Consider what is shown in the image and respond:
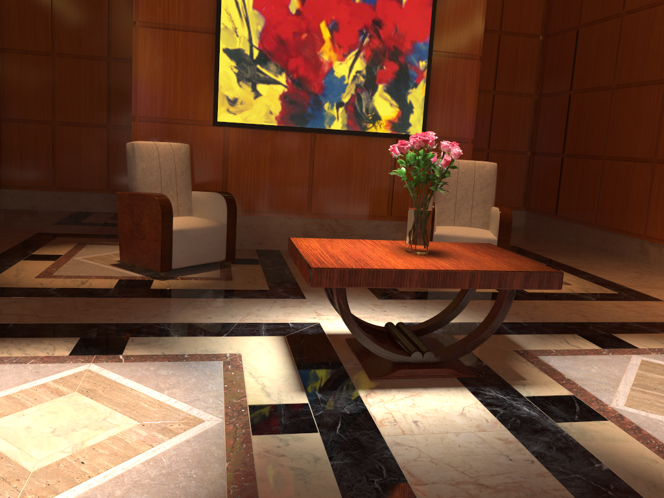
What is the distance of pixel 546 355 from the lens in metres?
3.07

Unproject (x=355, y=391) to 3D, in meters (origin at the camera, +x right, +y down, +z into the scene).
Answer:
(0.10, 0.71, 2.46)

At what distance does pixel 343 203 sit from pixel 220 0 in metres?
2.12

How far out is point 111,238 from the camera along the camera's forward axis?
18.2 ft

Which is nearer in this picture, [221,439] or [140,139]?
[221,439]

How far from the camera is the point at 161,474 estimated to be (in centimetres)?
178

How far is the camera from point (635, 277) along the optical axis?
5.25m

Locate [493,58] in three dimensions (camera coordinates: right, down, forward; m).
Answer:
(2.22, -2.29, 7.87)

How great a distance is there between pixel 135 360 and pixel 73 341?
42 cm

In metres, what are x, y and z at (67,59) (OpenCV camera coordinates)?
(-3.14, -1.98, 6.84)

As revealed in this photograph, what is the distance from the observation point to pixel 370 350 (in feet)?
8.62

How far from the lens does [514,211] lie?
8345 mm

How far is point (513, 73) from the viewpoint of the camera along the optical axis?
7.96 metres

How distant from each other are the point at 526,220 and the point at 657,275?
2996 millimetres

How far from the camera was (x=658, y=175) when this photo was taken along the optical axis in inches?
230

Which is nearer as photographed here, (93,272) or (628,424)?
(628,424)

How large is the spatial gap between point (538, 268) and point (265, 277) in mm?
2267

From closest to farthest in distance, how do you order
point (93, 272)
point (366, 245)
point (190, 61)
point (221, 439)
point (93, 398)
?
1. point (221, 439)
2. point (93, 398)
3. point (366, 245)
4. point (93, 272)
5. point (190, 61)

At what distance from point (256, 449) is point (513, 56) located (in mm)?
7266

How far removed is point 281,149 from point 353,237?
3.63 feet

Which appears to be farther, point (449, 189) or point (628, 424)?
point (449, 189)

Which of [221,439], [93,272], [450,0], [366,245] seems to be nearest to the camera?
[221,439]

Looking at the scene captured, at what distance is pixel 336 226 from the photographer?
558 centimetres
